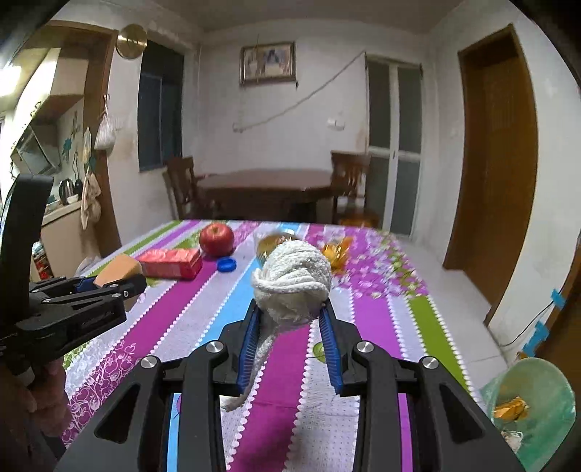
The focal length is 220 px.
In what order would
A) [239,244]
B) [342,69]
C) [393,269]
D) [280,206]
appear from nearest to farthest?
1. [393,269]
2. [239,244]
3. [280,206]
4. [342,69]

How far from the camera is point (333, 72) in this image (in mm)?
1831

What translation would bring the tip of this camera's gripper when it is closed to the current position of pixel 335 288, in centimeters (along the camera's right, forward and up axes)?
(8.0, 25.2, -3.8)

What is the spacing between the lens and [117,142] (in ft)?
3.87

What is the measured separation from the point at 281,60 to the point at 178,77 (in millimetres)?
1200

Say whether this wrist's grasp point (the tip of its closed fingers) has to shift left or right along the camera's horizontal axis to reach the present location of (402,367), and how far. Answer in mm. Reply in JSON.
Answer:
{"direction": "right", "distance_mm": 41}

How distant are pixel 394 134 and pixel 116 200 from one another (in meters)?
2.77

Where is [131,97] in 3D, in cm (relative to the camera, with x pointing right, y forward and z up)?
(-130.0, 116.4, 121.5)

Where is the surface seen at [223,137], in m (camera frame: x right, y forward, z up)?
(-0.756, 2.272, 1.247)

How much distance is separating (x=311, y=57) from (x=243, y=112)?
100.3cm

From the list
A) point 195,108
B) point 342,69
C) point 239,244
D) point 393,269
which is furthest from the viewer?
point 195,108

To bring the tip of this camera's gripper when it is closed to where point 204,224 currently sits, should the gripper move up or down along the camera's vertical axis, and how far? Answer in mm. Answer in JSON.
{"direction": "up", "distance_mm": 109}

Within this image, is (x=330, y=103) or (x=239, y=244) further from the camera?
(x=330, y=103)

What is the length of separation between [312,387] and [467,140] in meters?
2.26

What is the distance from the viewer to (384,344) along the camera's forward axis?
0.25 metres

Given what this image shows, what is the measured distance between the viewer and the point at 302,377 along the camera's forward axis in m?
0.21

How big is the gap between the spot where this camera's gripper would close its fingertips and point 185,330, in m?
0.23

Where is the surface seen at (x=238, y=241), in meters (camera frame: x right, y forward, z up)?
(-0.135, 0.574, 0.012)

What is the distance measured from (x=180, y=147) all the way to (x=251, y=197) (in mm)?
1648

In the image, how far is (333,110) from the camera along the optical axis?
202.6 cm

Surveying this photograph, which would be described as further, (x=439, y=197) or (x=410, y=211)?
(x=410, y=211)

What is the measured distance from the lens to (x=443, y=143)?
180.0 centimetres

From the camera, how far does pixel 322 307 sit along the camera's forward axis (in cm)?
10.9

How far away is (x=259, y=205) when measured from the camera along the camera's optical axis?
59.06 inches

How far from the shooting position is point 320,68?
1826 mm

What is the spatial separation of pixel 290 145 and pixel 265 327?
7.890ft

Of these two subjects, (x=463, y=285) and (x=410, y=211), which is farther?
(x=410, y=211)
